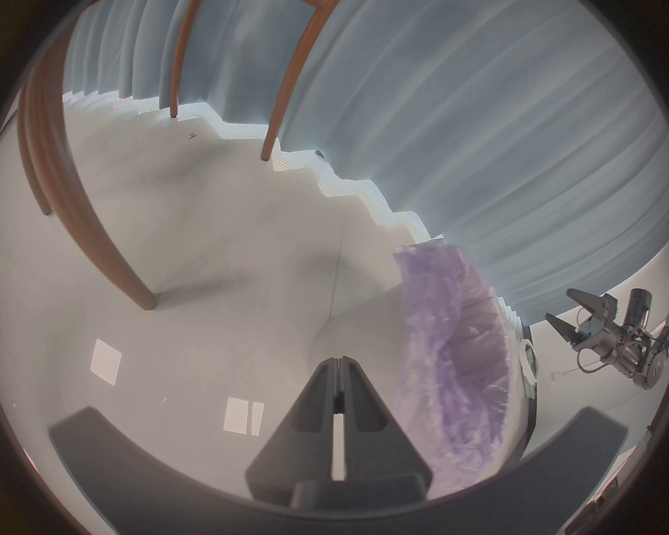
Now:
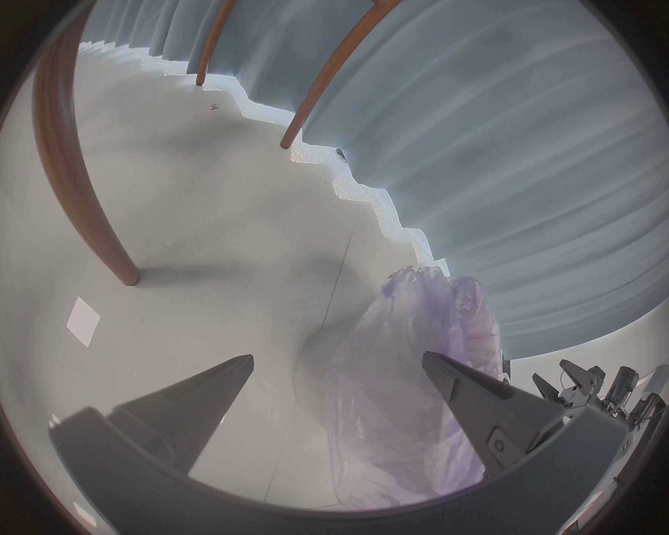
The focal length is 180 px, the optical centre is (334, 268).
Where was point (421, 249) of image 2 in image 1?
[417, 230]
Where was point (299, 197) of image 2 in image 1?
[288, 203]
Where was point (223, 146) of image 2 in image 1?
[208, 170]
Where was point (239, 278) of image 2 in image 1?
[246, 287]
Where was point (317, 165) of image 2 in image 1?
[299, 170]
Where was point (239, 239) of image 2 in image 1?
[240, 252]
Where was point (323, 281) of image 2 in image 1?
[324, 277]
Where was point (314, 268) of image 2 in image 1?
[314, 266]
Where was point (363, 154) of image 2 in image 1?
[341, 151]
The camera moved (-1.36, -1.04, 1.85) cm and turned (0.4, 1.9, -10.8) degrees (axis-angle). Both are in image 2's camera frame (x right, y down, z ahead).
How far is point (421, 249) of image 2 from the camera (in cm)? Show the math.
Match in image 1: (417, 230)
Lens distortion: small
With the camera's turn undone = (417, 230) rotated by (-0.4, -1.9, 10.8) degrees = (415, 247)
Shift in x = 415 - 421 = -6 px, too small to triangulate
Depth ≈ 66.7 cm
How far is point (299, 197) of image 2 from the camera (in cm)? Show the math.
Match in image 1: (288, 203)
Lens distortion: small
With the camera's turn undone = (288, 203) rotated by (-0.4, -1.9, 10.8) degrees = (295, 196)
Shift in x = 295 - 299 = -4 px, too small to triangulate
Depth ≈ 37.9 cm
